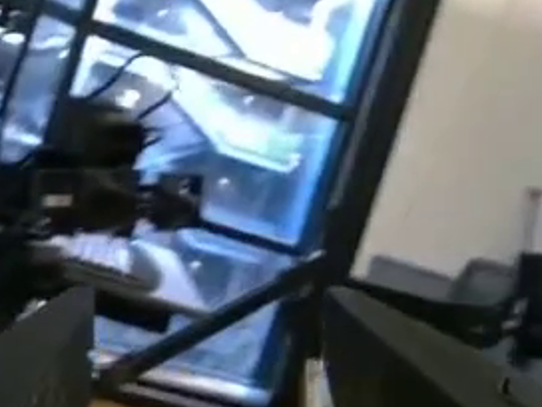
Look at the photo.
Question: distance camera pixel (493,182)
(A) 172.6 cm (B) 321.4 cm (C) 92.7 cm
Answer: (B) 321.4 cm

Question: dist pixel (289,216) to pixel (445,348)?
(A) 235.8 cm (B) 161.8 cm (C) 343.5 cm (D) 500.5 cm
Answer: (C) 343.5 cm

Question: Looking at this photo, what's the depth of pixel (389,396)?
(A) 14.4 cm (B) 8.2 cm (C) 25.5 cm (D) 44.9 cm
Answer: (B) 8.2 cm

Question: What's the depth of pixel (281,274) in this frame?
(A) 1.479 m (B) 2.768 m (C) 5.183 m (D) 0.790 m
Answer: (D) 0.790 m

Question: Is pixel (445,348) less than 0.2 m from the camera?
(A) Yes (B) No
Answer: (A) Yes

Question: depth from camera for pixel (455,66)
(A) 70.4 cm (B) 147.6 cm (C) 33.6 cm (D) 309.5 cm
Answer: (D) 309.5 cm

